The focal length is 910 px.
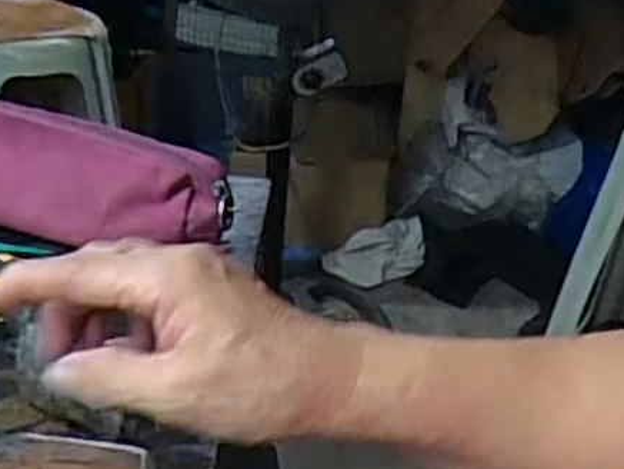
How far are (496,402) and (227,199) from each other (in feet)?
0.83

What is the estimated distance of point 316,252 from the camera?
1.88 metres

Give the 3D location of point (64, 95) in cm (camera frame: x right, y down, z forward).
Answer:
(-43.2, -24.3, 159.4)

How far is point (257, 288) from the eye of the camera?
371mm

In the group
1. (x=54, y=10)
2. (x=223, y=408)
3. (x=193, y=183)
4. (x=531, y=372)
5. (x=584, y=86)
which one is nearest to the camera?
(x=223, y=408)

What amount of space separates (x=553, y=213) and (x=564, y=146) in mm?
140

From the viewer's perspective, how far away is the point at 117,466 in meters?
0.40

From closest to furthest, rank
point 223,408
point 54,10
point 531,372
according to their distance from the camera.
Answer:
point 223,408 < point 531,372 < point 54,10

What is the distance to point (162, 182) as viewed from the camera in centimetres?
56.4

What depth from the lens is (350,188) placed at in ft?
6.26

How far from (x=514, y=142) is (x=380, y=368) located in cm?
157.9

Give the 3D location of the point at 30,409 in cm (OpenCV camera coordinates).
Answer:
(-13.8, 8.6, 45.1)

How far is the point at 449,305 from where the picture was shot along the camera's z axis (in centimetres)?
185.0

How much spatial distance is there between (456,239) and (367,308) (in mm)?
241

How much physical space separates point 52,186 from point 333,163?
4.342ft

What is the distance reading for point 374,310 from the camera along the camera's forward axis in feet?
6.11

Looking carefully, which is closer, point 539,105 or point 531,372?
point 531,372

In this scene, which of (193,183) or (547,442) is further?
(193,183)

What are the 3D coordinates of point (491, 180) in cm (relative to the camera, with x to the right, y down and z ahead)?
(37.4, -11.1, 188.9)

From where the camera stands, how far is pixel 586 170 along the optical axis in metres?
1.88

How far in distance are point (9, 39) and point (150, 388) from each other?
1.32 m

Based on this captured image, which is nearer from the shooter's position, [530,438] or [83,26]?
[530,438]

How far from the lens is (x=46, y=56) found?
155.2 cm
